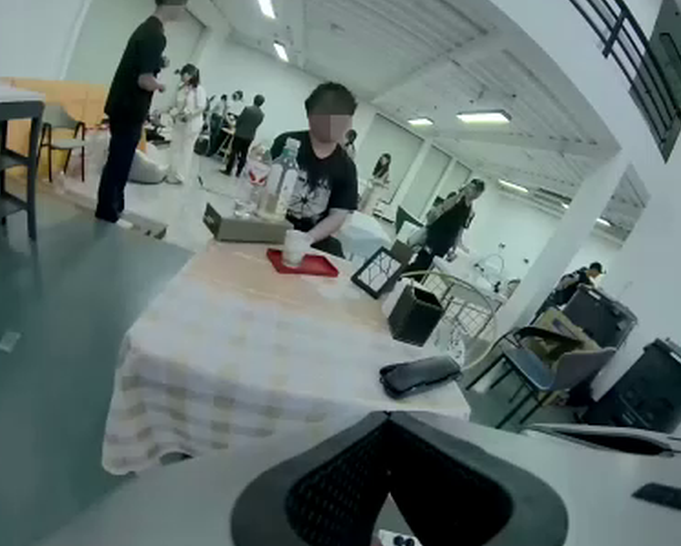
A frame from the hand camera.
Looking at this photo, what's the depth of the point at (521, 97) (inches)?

99.4 in

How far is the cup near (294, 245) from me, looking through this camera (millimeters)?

712 mm

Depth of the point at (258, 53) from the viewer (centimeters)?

436.4 cm

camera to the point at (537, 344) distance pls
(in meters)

1.714 m

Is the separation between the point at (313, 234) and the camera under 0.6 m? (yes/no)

no

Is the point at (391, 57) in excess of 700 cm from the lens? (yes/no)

no

